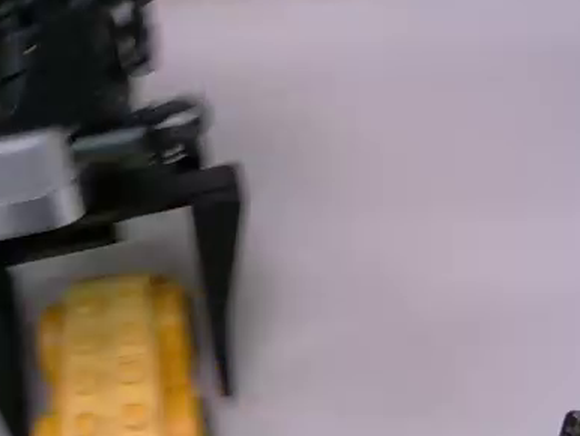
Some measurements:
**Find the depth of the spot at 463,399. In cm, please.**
23.8

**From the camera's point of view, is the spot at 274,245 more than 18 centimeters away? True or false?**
true

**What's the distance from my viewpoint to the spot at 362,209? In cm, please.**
30.7

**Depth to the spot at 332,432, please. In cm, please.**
22.8

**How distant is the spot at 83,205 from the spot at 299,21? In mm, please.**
314

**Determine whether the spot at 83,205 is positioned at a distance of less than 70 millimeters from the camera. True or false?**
false

